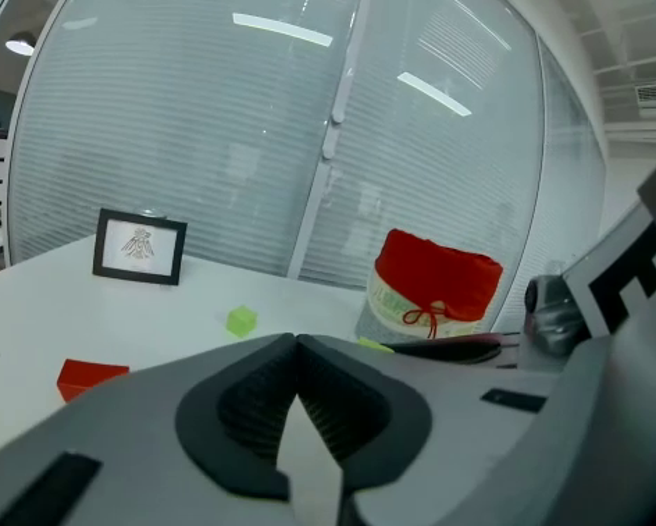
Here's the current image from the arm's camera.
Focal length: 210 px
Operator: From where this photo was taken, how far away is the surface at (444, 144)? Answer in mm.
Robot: 560 mm
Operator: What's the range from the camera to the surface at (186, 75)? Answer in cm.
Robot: 30.7 cm
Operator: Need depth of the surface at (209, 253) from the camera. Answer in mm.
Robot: 479 mm
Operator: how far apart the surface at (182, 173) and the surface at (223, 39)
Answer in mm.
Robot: 369 mm
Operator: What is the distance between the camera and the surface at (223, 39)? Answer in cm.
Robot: 29.6 cm
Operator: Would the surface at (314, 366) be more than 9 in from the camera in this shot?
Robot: Nope
